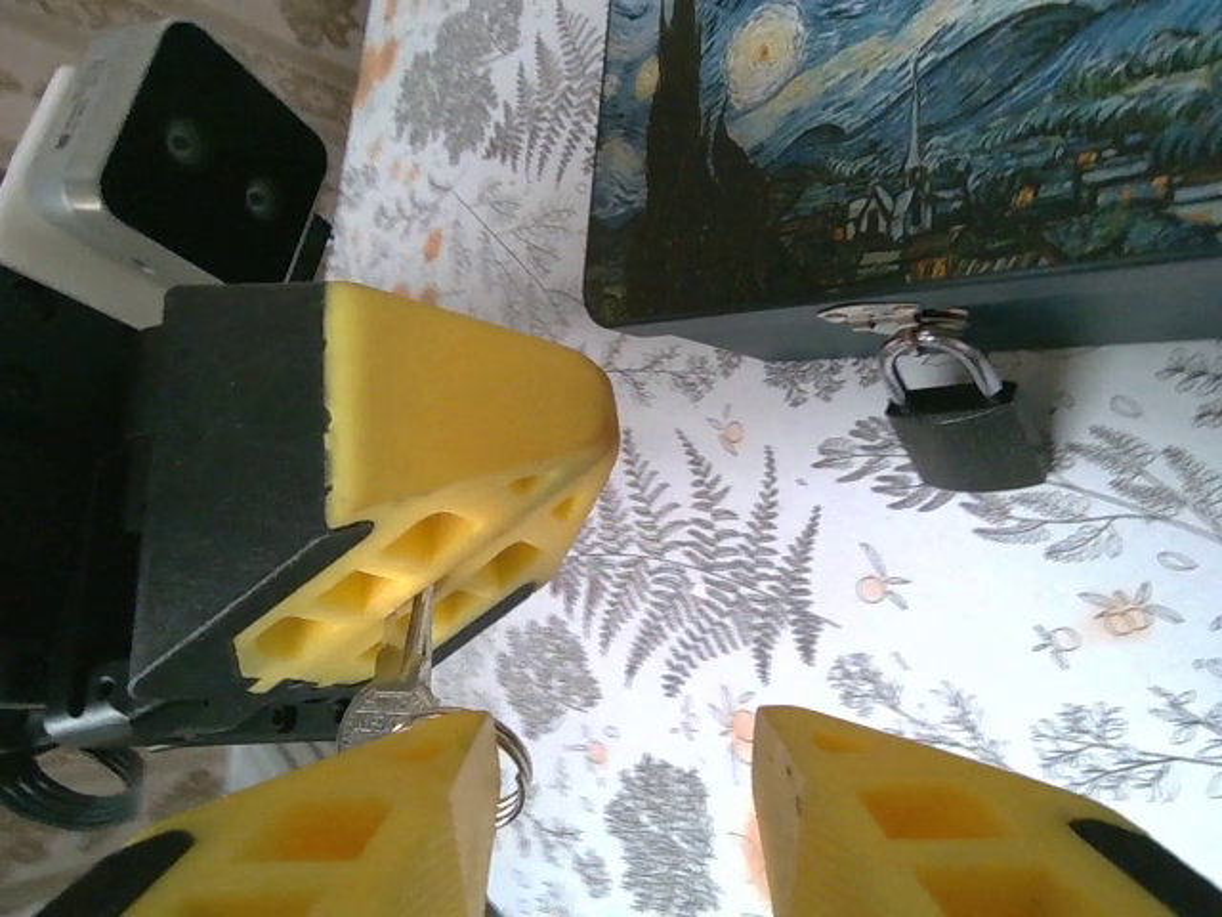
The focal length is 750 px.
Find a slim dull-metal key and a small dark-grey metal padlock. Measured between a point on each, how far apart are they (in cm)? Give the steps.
Slim dull-metal key: at (396, 698), depth: about 11.5 cm
Small dark-grey metal padlock: at (969, 438), depth: about 17.8 cm
Gap in the image plane: about 12.6 cm
Depth gap = 17.8 - 11.5 = 6.3 cm
Straight-line distance = sqrt(gap in the image plane^2 + depth gap^2) = sqrt(12.6^2 + 6.3^2) = 14.1 cm
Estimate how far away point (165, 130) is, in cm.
13.3
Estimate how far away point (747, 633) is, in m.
0.25
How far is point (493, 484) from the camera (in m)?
0.10
